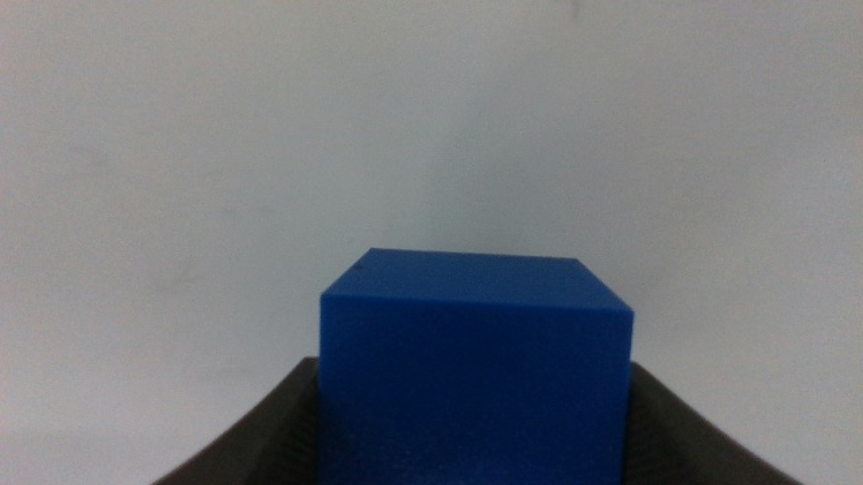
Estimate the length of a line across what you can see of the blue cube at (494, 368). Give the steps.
Physical size ≈ 5.3 cm
Opposite edges: (319, 366), (628, 371)
Size in pixels = √((628 − 319)² + (371 − 366)²) = 309 px
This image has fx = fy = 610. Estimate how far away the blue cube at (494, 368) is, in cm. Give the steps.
Depth = focal length × physical size / size in pixels = 610 × 5.3 / 309 = 10.5 cm
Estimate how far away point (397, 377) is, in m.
0.104
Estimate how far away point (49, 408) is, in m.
0.174
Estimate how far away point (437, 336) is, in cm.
10.3
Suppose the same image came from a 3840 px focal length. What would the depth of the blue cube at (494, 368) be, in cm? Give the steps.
Depth = focal length × physical size / size in pixels = 3840 × 5.3 / 309 = 65.9 cm
